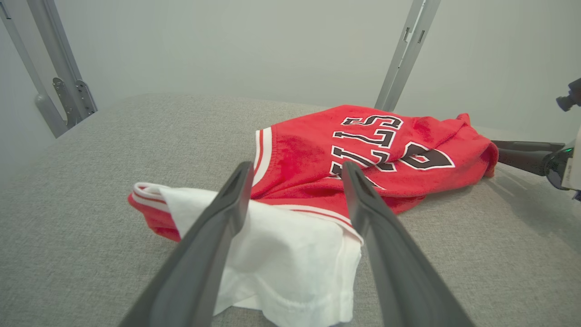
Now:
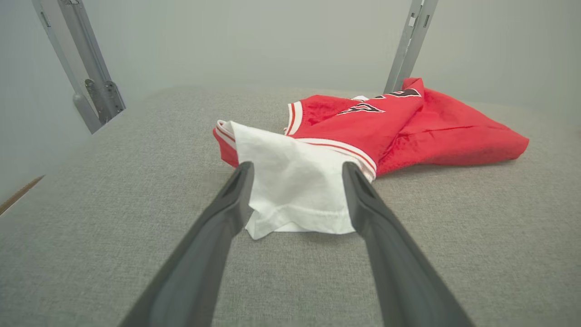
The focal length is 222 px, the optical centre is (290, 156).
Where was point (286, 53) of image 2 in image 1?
[274, 61]
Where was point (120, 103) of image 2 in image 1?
[91, 105]
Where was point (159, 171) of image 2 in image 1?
[103, 213]
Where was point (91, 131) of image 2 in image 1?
[56, 136]
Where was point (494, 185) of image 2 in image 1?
[500, 234]
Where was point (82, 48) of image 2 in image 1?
[50, 44]
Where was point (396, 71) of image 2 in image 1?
[388, 85]
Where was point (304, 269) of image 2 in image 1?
out of view
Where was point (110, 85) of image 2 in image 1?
[80, 85]
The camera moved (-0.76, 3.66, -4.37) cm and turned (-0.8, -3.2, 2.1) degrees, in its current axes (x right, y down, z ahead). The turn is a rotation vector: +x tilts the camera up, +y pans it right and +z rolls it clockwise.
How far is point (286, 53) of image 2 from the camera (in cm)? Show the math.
Same point in image 1: (274, 61)
Lens distortion: small
Without the rotation = (274, 61) rotated by (0.8, 3.2, -2.1) degrees = (283, 58)
Shift in y = 58 - 53 = 5 px, too small to triangulate
Estimated depth ~ 71.6 cm
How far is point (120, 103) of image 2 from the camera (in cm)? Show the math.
Same point in image 1: (91, 105)
Lens distortion: too large to triangulate
Estimated depth ~ 80.9 cm
